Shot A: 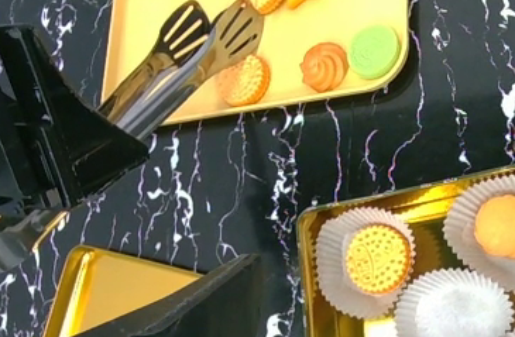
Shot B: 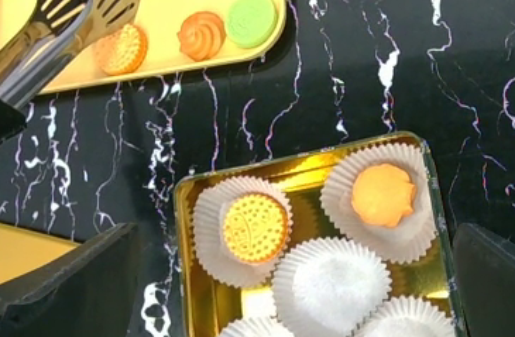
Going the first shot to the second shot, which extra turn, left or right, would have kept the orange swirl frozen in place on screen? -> Left
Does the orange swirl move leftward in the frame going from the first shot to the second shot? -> Yes
